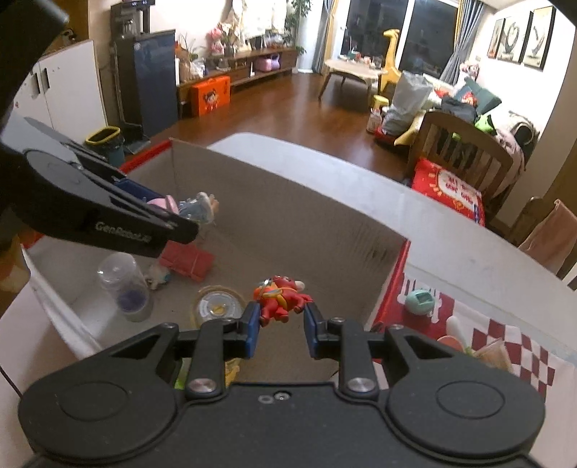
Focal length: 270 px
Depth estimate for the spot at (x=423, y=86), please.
From the viewpoint of this photo, the spot at (x=423, y=86) is 1.70 m away.
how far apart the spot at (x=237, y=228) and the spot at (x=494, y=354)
The spot at (x=494, y=354) lies at a distance from the spot at (x=237, y=228) of about 0.33 m.
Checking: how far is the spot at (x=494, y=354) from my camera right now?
In this image, the depth of the spot at (x=494, y=354) is roughly 0.21 m.
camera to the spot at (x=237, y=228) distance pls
Measured from the camera, the spot at (x=237, y=228) is 0.31 m away.
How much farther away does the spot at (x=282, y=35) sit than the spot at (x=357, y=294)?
How much farther the spot at (x=282, y=35) is than the spot at (x=357, y=294) from the camera: 2.80 m.
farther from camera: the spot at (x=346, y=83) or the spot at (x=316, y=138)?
Between the spot at (x=346, y=83) and the spot at (x=316, y=138), the more distant from the lens is the spot at (x=346, y=83).
